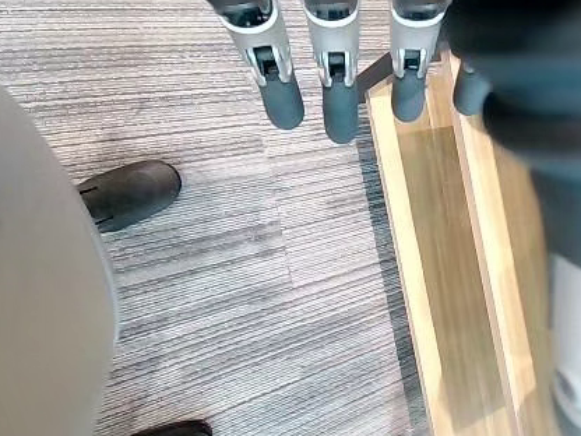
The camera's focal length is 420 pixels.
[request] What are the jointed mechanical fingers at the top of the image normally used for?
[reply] Gripping and handling objects
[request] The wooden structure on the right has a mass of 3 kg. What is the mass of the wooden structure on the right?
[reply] The wooden structure has a mass of 3 kg.
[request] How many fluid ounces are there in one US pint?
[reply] 16 US fluid ounces
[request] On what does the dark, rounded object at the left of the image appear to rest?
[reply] On the streaked grey floor
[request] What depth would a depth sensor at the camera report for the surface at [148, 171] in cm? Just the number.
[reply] 51.6
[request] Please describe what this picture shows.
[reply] The picture shows grey-tipped robotic fingers above a streaked grey floor, with a light wooden structure on the right, a dark shoe-like object on the left and a smooth pale curved surface at the left edge.
